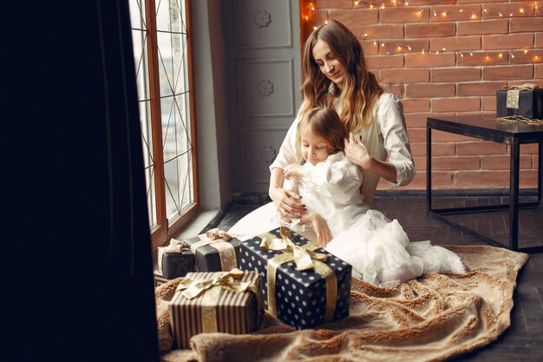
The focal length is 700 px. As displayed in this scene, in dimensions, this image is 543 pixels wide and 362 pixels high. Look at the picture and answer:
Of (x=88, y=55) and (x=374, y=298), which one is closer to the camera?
(x=88, y=55)

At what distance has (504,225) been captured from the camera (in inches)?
155

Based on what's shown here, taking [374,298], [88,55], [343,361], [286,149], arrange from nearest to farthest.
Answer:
[88,55]
[343,361]
[374,298]
[286,149]

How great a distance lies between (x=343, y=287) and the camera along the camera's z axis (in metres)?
2.38

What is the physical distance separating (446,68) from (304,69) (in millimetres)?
1904

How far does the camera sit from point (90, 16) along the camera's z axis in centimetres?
135

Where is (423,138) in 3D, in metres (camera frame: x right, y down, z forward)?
(1.05, -0.29, 4.86)

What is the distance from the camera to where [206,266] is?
9.00 ft

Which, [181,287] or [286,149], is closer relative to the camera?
[181,287]

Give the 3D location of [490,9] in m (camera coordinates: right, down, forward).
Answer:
(1.45, -1.14, 4.66)

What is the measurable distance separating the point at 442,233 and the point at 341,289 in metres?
1.57

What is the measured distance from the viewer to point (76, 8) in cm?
133

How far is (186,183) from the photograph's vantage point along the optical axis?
4.32 metres

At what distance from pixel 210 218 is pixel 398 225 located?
5.32 feet

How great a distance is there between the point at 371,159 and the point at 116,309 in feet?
5.28

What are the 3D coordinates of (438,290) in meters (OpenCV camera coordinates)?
(0.64, 0.42, 2.70)

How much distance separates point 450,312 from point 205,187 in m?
2.37

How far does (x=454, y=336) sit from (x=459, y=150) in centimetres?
274

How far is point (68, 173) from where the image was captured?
137cm

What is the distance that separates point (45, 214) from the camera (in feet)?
4.42

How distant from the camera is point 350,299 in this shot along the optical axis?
2.59m

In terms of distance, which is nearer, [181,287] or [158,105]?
[181,287]

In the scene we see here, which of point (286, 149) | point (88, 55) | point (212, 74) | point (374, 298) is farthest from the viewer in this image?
point (212, 74)
